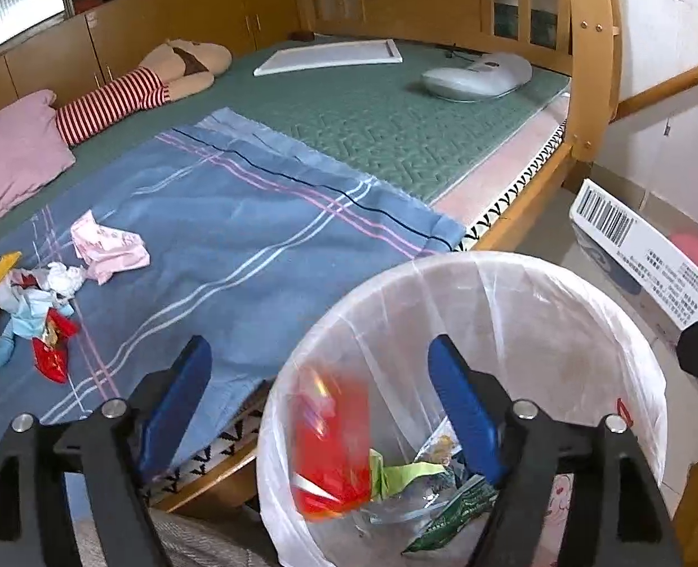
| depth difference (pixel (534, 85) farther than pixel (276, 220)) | 32 cm |
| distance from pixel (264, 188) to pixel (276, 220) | 8 cm |
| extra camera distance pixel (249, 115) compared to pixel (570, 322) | 45 cm |
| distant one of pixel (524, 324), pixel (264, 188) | pixel (264, 188) |
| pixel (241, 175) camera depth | 49 cm |
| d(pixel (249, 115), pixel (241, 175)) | 29 cm |
